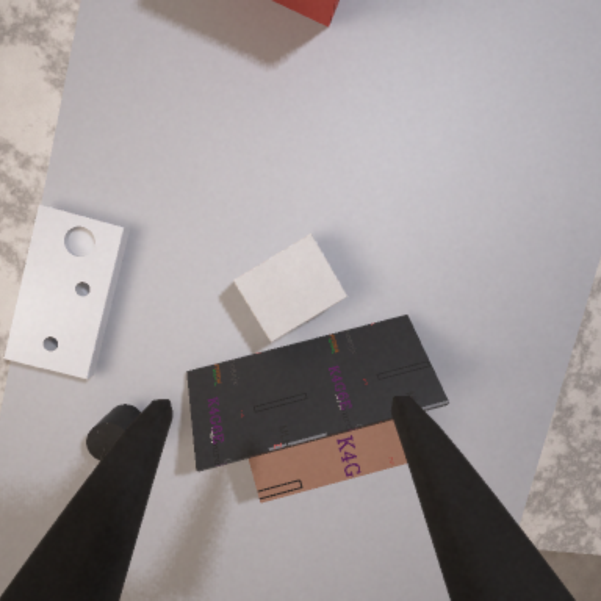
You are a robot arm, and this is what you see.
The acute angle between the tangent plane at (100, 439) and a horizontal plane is 0°.
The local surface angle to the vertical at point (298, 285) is 90°.
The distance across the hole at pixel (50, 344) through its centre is 1 cm.
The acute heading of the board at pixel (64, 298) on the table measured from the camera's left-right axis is 74°.
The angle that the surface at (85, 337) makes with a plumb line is 90°.
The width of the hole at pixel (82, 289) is 1 cm.
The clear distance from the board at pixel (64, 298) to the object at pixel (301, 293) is 8 cm.
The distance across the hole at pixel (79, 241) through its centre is 2 cm.
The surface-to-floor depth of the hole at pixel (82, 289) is 1 cm.
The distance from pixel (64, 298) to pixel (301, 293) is 17 cm.
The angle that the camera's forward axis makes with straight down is 7°.
